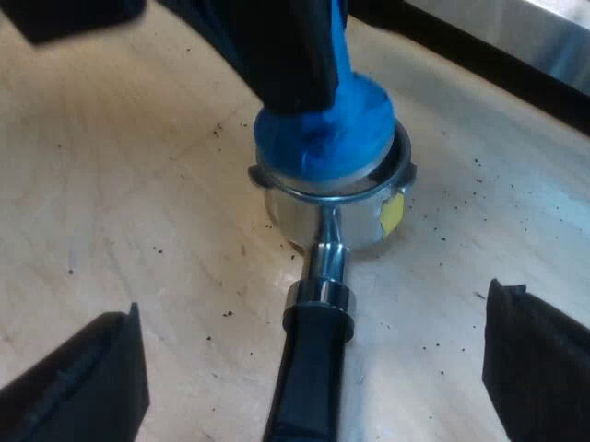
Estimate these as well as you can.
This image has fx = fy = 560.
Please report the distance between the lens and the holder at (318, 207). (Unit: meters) I'd estimate 0.199 m.
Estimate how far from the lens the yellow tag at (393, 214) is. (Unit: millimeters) The camera is 215 mm from the yellow tag at (393, 214).
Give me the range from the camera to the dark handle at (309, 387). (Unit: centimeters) The dark handle at (309, 387) sits about 17.9 cm away.
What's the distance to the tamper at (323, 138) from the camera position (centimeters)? Somewhere near 18.2 cm.
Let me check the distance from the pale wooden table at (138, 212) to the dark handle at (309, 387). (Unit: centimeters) 11.6 cm or so.
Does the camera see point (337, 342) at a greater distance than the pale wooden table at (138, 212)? no
